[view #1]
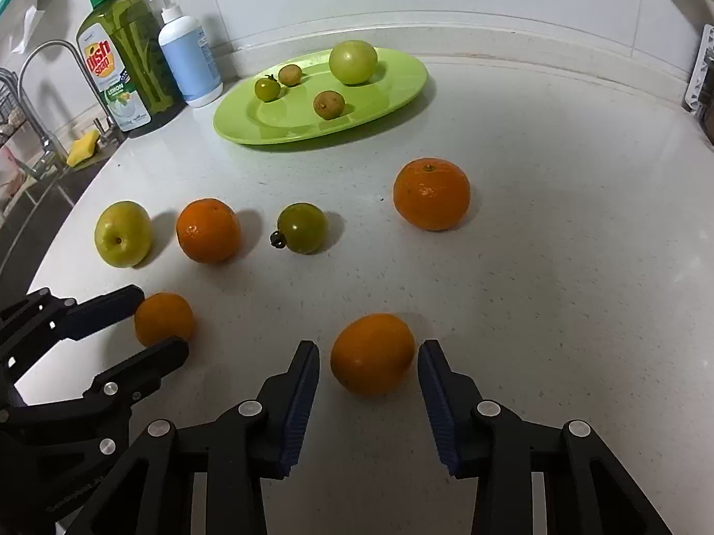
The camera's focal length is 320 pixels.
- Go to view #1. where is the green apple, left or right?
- left
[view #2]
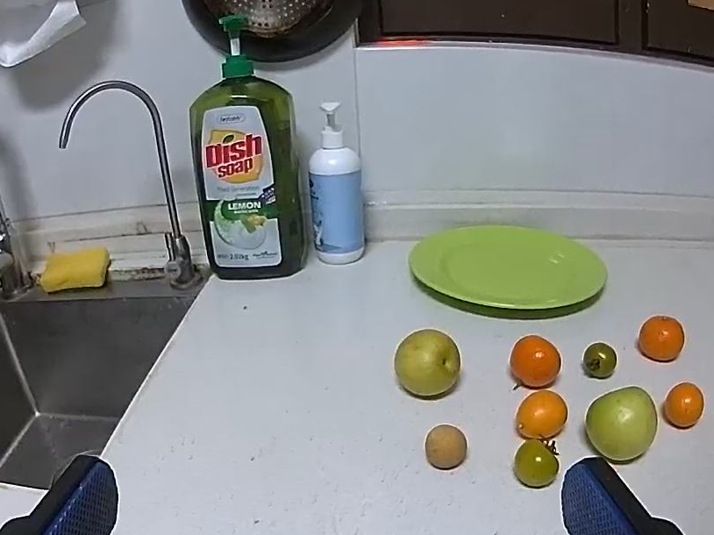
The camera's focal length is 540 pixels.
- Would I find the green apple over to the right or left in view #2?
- right
